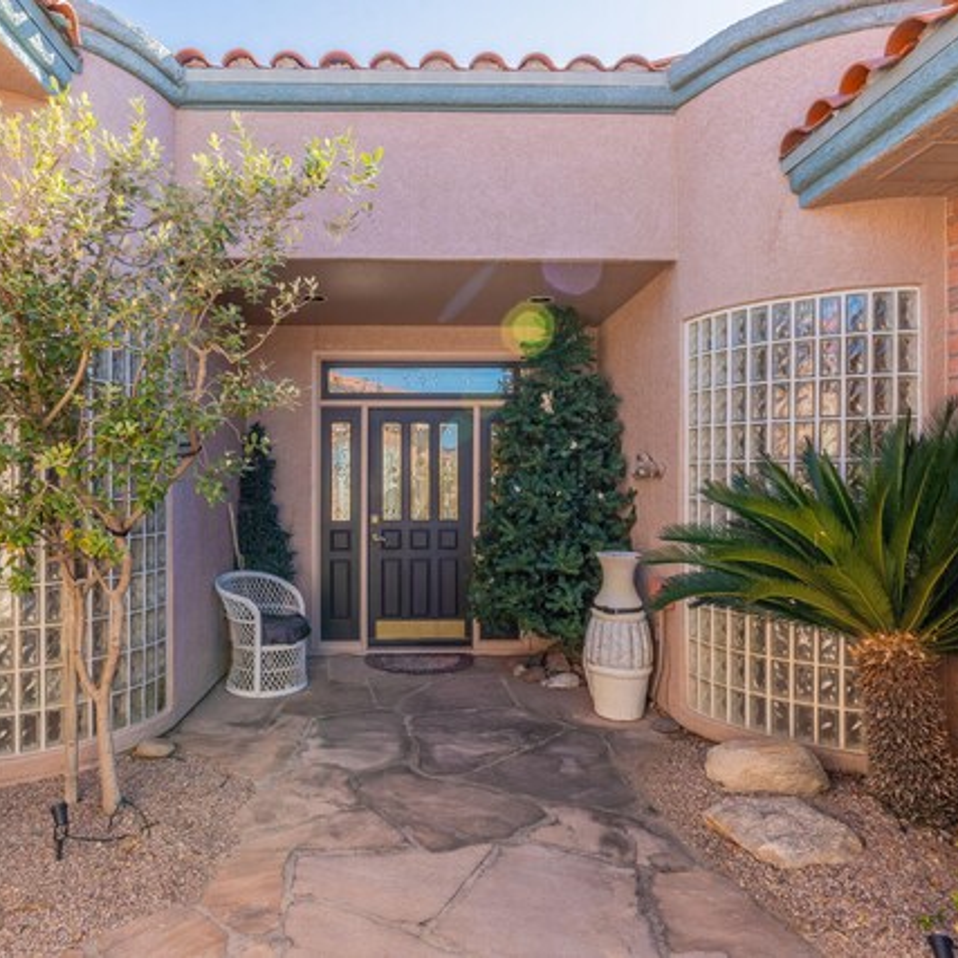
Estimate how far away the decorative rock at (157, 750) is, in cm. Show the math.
Edges: (133, 748), (176, 748)
True size ≈ 24.1 cm
Size in the image = 176 - 133 = 43 px
Focal length ≈ 710 px
Distance = focal length × true size / size in the image = 710 × 24.1 / 43 = 397.9 cm
